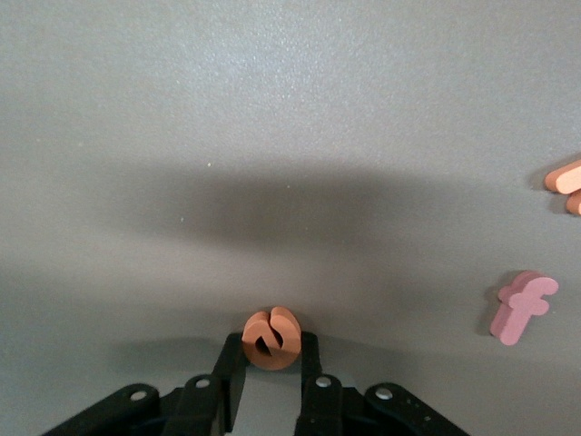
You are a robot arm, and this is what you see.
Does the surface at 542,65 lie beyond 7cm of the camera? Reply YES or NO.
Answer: YES
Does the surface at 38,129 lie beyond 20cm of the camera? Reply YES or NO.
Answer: NO
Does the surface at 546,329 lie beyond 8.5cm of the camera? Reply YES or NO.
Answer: YES
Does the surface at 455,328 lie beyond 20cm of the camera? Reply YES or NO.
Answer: NO
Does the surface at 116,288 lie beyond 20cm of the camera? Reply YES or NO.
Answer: NO
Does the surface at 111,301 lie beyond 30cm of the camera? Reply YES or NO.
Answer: NO
